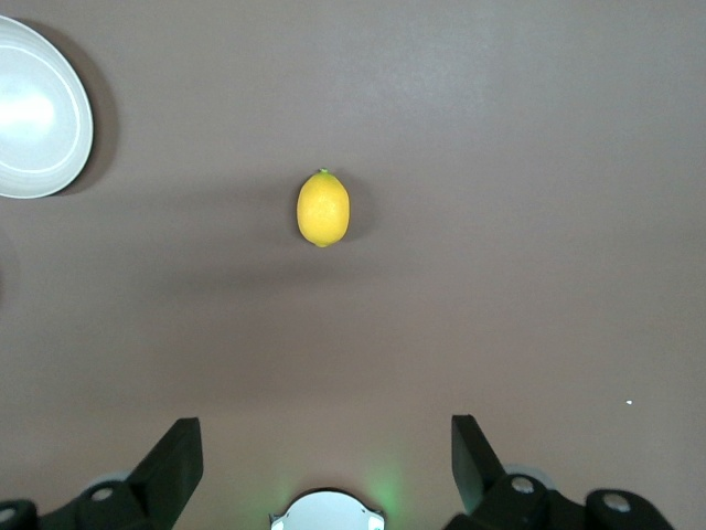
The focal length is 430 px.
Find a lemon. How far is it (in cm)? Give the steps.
Position in the image: (322, 209)
Endpoints: (323, 169), (323, 246)
Apparent size = 246 - 169 = 77 px
Physical size ≈ 9.0 cm
Depth = focal length × physical size / apparent size = 430 × 9.0 / 77 = 50.3 cm
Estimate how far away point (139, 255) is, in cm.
56.6
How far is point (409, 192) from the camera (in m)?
0.54
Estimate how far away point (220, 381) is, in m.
0.63
